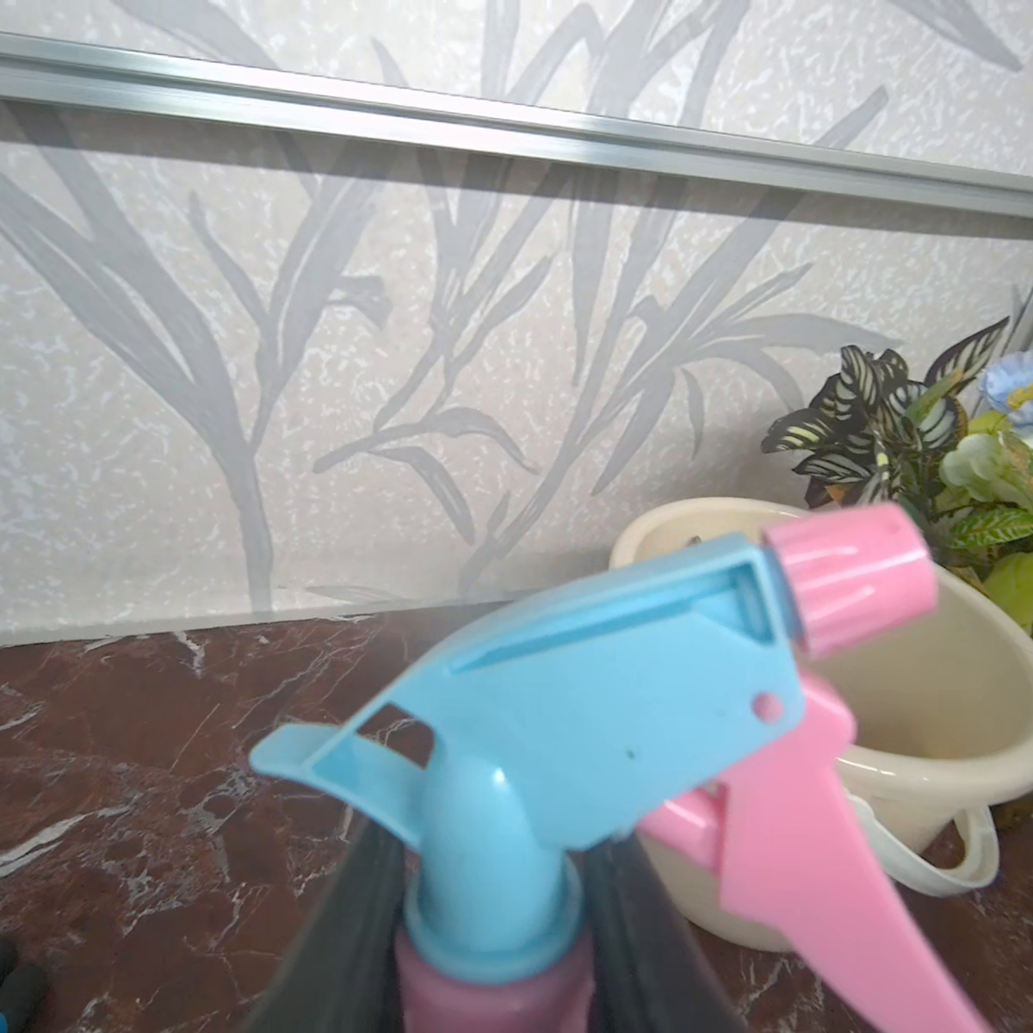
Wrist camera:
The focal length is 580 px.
Question: Which of the cream bucket located at 955,694 or the pink nozzle located at 856,565 is the shorter distance from the camera?
Answer: pink nozzle

Question: Is the pink nozzle located at 856,565 more than 3 cm wide, edge to edge? True or false?
Answer: false

